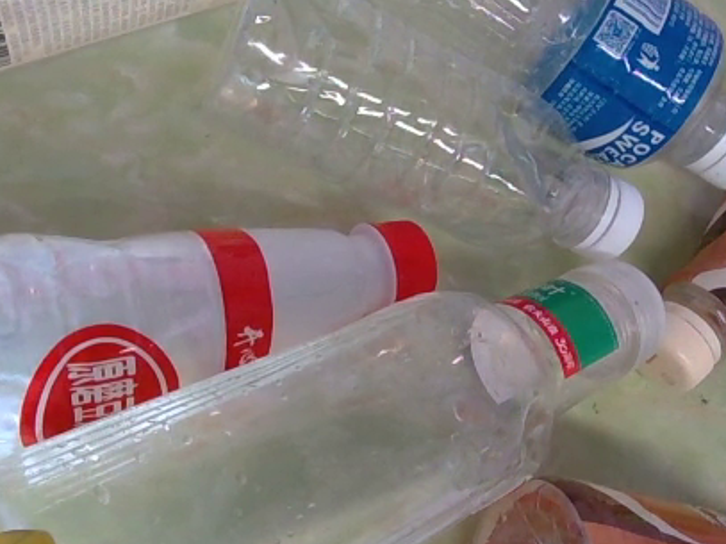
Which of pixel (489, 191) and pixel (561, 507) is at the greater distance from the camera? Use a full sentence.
Of pixel (489, 191) and pixel (561, 507), the one sitting further away is pixel (489, 191).
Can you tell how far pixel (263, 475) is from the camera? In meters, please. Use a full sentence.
Pixel (263, 475) appears at a camera distance of 0.148 m.
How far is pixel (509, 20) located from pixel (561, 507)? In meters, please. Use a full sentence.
The real-world distance between pixel (509, 20) and pixel (561, 507) is approximately 0.164 m.
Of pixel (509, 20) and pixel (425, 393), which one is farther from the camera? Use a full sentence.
Checking pixel (425, 393) against pixel (509, 20), the farther from the camera turns out to be pixel (509, 20).
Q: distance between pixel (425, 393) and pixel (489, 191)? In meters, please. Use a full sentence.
The straight-line distance between pixel (425, 393) and pixel (489, 191) is 0.083 m.
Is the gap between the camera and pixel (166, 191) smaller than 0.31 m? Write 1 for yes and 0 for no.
1
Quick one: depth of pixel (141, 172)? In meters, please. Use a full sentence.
Pixel (141, 172) has a depth from the camera of 0.233 m.
